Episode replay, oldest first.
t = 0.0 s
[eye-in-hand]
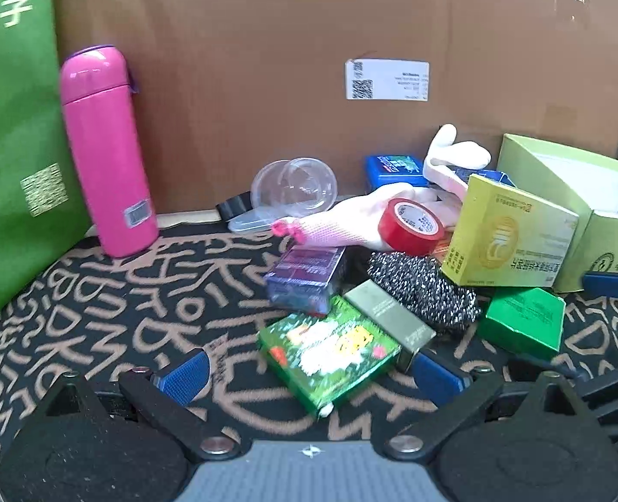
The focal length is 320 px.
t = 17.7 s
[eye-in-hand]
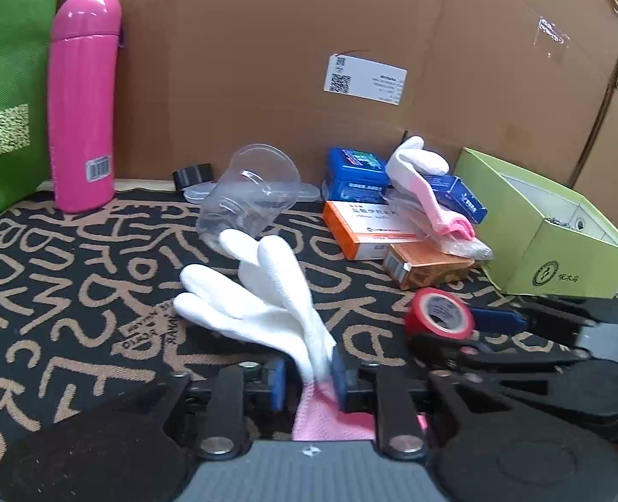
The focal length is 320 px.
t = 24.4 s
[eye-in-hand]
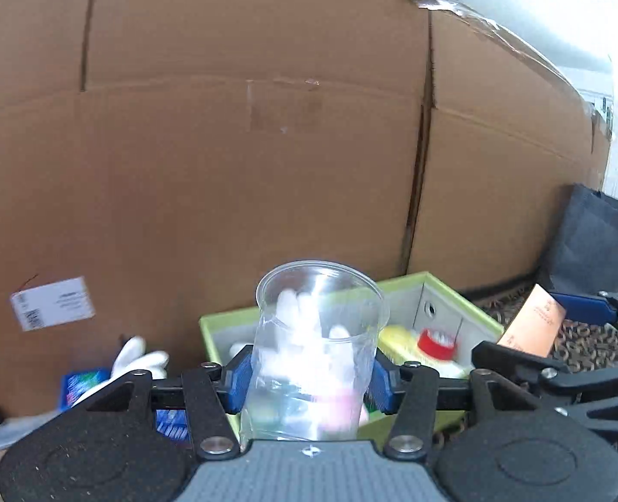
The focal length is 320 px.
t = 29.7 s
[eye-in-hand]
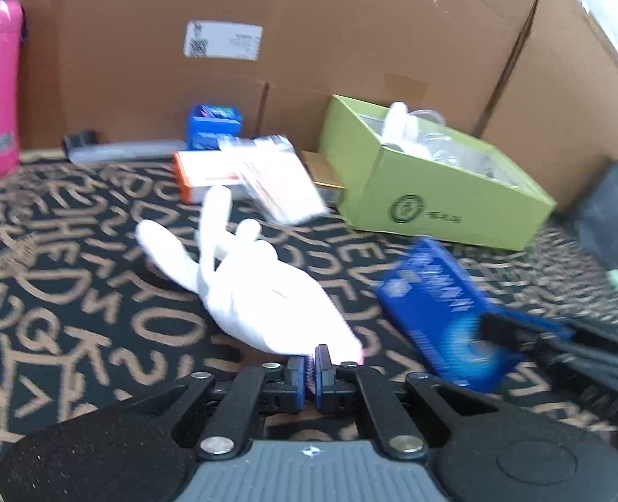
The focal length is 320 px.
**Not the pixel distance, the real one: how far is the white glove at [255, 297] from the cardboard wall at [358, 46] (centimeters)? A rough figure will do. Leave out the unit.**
31

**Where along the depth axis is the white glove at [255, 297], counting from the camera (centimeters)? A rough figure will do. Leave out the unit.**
14

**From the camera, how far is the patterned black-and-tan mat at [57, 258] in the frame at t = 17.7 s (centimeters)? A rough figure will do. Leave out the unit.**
18

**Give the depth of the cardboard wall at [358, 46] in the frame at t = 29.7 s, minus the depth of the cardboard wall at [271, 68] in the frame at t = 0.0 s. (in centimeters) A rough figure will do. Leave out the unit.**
6

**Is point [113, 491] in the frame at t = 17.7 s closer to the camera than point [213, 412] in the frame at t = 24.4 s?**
yes

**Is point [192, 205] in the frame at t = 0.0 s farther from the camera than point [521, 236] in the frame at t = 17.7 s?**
yes

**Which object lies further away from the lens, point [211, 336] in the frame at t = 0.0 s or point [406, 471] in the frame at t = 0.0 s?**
point [211, 336] in the frame at t = 0.0 s

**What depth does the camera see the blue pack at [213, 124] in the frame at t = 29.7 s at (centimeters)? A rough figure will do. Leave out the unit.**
28

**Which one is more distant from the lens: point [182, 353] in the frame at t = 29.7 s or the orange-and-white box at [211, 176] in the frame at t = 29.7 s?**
orange-and-white box at [211, 176] in the frame at t = 29.7 s

